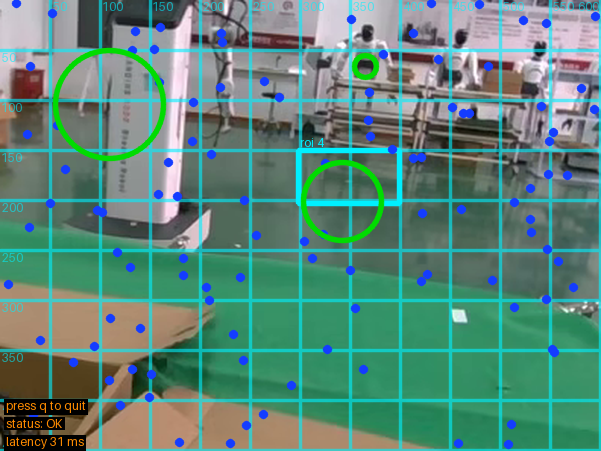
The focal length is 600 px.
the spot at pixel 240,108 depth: 6.79 meters
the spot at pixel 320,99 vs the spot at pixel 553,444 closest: the spot at pixel 553,444
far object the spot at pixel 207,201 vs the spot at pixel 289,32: the spot at pixel 289,32
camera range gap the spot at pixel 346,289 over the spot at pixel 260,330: 0.13 meters
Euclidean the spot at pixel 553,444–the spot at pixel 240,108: 6.55 meters
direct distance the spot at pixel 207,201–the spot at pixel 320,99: 2.91 meters
